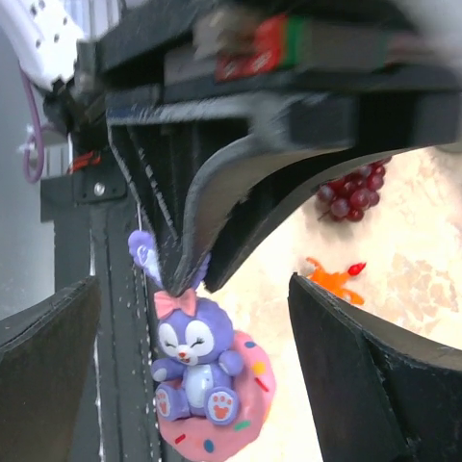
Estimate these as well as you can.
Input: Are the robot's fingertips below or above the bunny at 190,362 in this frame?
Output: above
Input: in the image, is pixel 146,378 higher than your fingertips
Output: no
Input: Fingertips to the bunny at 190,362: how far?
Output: 4.0 cm
